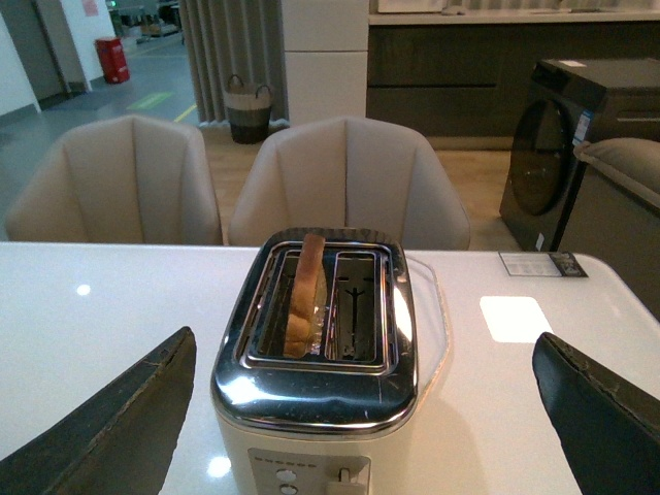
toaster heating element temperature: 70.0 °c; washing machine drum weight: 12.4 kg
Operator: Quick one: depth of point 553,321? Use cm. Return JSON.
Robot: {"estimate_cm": 62.0}
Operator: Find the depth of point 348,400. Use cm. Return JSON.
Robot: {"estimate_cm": 27.5}
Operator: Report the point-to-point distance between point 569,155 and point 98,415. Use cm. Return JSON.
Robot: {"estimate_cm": 197.6}
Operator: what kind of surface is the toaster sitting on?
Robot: it's sitting on a white tabletop.
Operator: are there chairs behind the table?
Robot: yes, there are
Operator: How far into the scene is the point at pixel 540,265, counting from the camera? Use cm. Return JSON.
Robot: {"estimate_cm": 73.6}
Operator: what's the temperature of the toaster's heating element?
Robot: 70.0 °c
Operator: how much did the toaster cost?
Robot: i can't tell the toaster's price from the photo.
